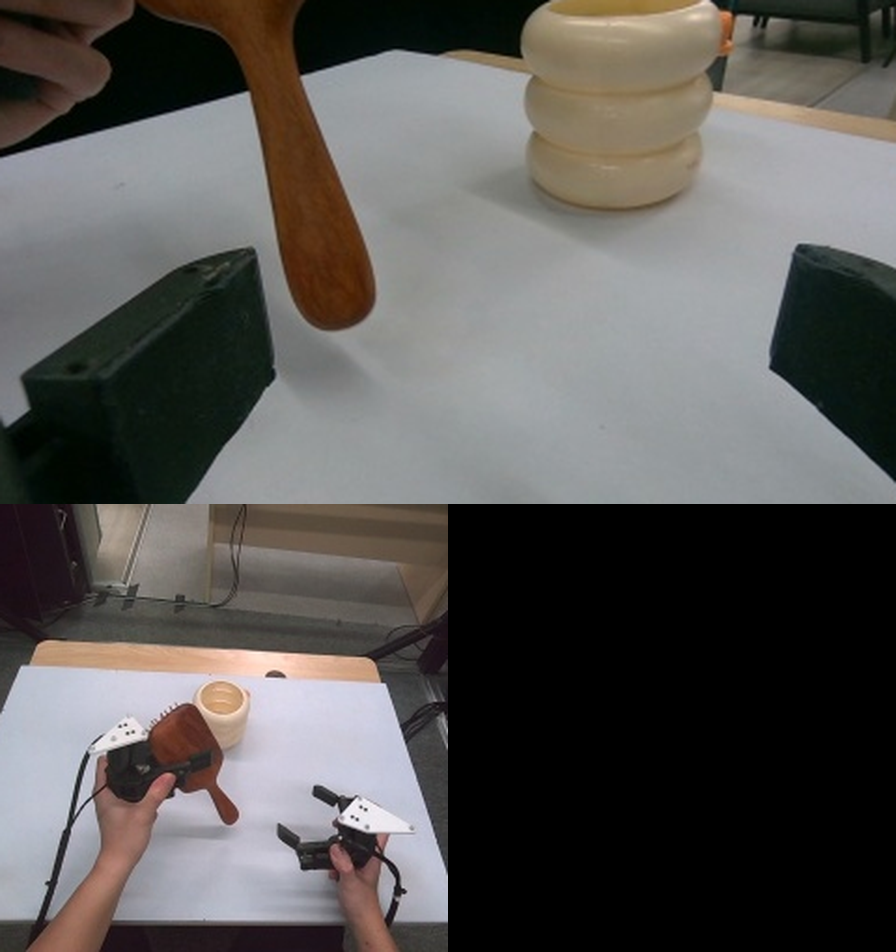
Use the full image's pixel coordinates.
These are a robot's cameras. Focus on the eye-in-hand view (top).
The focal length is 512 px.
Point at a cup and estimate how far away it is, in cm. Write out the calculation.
Pixel: (619, 99)
Opposite edges: (524, 100), (711, 100)
Span in the image = 711 − 524 = 187 px
True span ≈ 9.8 cm
Depth = focal length × true span / span in the image = 512 × 9.8 / 187 = 26.8 cm
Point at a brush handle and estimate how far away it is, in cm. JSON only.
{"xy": [305, 190], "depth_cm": 16.7}
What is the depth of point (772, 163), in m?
0.322
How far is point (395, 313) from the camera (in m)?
0.232
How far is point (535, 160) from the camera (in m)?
0.300
